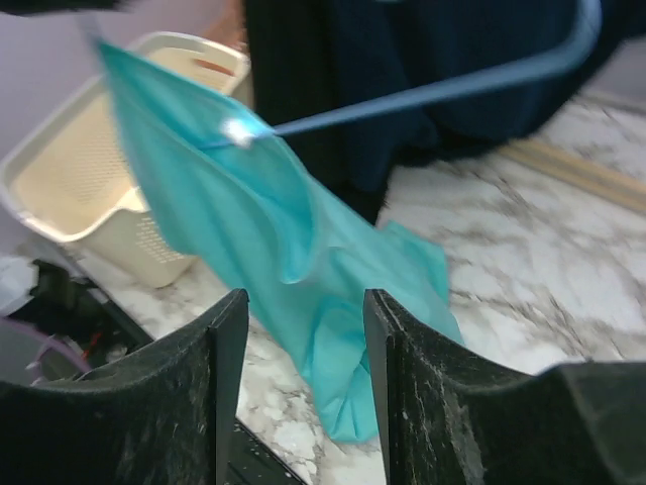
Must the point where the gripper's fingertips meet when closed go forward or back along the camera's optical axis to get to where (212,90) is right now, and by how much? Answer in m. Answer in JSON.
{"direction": "forward", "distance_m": 0.124}

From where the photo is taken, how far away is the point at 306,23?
339 millimetres

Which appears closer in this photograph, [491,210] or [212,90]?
[212,90]

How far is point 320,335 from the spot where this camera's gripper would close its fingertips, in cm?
30.8

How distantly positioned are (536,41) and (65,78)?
29.96 inches

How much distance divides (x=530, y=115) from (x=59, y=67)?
0.775 m

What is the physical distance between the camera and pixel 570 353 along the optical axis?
475 mm

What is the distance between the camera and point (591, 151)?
59.9 centimetres

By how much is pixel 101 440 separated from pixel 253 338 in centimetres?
54.1

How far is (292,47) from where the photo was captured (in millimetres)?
352

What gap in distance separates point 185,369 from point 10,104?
0.822 metres

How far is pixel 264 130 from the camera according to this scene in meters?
0.269

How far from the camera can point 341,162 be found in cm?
46.6

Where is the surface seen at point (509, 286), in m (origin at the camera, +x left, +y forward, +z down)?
(-0.247, 0.530, 0.056)

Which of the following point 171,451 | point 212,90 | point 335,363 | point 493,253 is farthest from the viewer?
point 493,253

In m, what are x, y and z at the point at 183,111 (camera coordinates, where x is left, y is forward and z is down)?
(0.103, 0.286, -0.096)

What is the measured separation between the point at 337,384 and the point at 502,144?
0.432 m

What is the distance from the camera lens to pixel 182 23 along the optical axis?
0.834m

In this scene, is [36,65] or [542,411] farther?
[36,65]

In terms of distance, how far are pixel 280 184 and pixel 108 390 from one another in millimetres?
250

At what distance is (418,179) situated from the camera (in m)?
0.647

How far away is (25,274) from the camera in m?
0.518

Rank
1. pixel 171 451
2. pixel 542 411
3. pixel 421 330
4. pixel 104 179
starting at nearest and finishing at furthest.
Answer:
pixel 542 411, pixel 171 451, pixel 421 330, pixel 104 179

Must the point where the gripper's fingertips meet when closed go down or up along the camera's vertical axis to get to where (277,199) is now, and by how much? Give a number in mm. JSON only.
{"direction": "up", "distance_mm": 52}

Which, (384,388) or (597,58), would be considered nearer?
(384,388)

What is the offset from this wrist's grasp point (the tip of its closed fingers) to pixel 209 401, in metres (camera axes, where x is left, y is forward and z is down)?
(0.021, -0.055, 0.019)

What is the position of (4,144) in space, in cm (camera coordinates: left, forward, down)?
(56.2, 68.9, -17.4)
